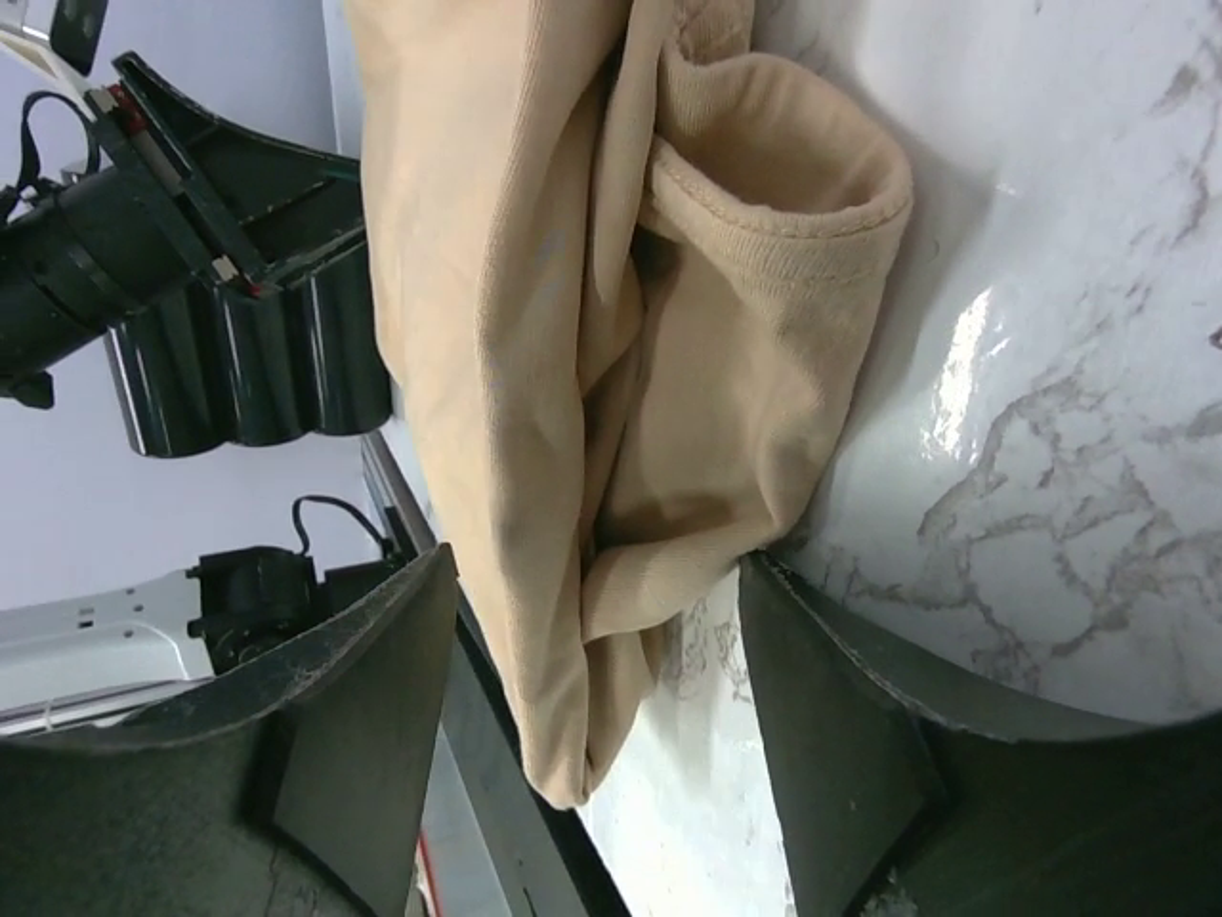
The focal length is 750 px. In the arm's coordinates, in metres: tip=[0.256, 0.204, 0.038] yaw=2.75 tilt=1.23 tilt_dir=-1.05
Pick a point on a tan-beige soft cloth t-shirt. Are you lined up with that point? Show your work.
Tan-beige soft cloth t-shirt: pixel (634, 218)
Where the gripper would land if it went straight down: (658, 553)
Gap right in the image ≈ 0.007 m, ignoring height (the point only appears left of the landing spot because of the viewpoint)
Gap up in the image ≈ 0.066 m
Image right, in the arm's axes = (cos(yaw), sin(yaw)) = (cos(2.75), sin(2.75)) = (-0.924, 0.382)
Image up, in the arm's axes = (-sin(yaw), cos(yaw)) = (-0.382, -0.924)
Move = gap right × image right + gap up × image up = 0.007 × (-0.924, 0.382) + 0.066 × (-0.382, -0.924) = (-0.032, -0.058) m
Target = tip + move = (0.256, 0.204) + (-0.032, -0.058) = (0.224, 0.146) m
Length of the move = √((-0.032)² + (-0.058)²) = 0.066 m
Lined up (within 0.02 m)? 0.066 ≥ 0.02, so no
